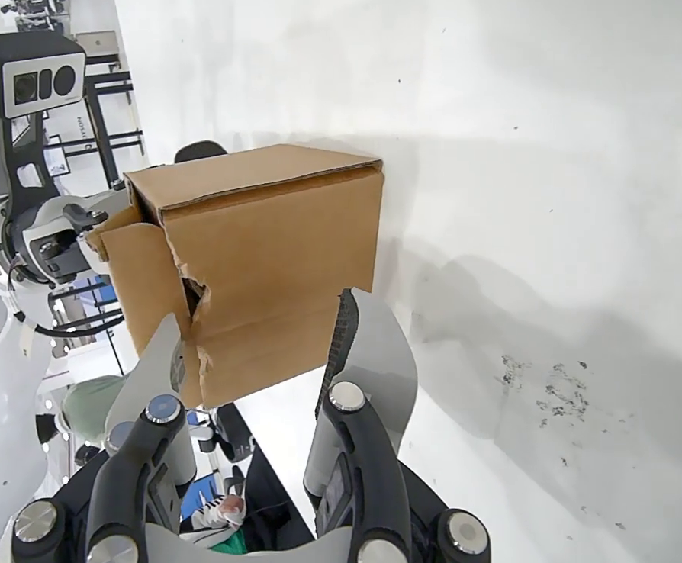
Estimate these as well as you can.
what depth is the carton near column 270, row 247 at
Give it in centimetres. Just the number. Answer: 11.5
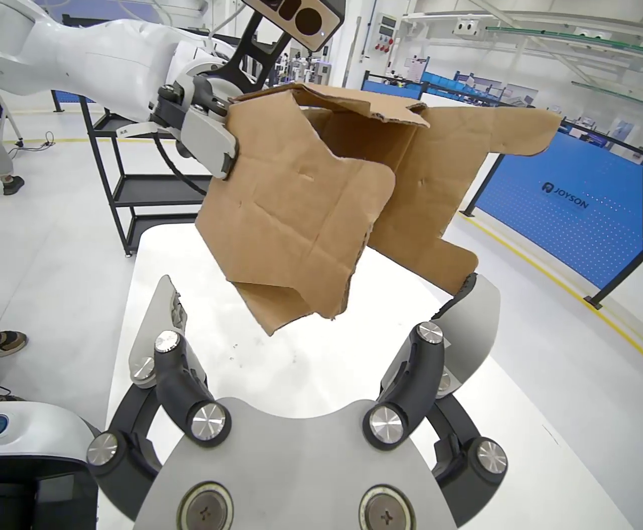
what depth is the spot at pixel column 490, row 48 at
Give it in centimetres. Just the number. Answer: 348.2
